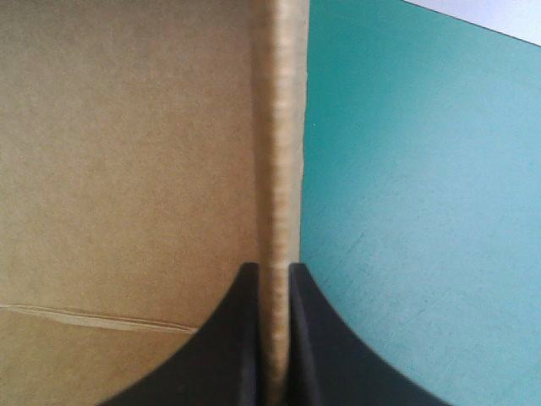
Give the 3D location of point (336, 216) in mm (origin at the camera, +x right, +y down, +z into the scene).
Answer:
(67, 34, 423)

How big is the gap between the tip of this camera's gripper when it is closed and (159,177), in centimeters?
6.5

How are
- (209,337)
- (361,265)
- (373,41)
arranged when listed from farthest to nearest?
(373,41) > (361,265) > (209,337)

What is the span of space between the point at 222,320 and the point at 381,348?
0.32 meters

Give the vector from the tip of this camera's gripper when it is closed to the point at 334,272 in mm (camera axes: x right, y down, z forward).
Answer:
(61, 53, 278)

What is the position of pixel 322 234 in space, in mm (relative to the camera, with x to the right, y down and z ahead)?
(53, 51, 418)

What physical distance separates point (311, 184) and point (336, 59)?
168mm

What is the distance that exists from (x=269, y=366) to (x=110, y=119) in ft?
0.35

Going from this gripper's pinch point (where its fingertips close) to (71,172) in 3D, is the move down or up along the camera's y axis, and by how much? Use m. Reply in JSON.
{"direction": "up", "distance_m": 0.036}

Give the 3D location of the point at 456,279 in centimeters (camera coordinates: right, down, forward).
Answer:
(16.9, 8.7, 38.1)

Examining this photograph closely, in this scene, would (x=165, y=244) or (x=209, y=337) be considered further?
(x=165, y=244)

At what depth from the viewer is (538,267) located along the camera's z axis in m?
0.37

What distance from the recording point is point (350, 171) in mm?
443

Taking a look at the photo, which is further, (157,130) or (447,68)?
(447,68)

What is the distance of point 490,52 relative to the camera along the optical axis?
475 mm

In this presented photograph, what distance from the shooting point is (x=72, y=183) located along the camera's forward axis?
163mm

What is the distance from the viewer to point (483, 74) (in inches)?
18.32

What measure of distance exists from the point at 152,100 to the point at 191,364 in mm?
105

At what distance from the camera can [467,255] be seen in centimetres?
38.8

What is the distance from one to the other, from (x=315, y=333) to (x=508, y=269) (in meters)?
0.36

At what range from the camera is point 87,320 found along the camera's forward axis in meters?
0.18

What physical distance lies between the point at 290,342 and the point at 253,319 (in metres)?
0.01

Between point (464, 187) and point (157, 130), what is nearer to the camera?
point (157, 130)

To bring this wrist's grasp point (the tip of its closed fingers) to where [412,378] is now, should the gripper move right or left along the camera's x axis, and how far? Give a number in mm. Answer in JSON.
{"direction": "right", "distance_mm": 119}

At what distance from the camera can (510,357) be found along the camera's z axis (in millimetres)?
349

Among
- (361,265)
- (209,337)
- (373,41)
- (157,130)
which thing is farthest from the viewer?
(373,41)

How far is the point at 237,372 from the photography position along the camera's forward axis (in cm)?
6.8
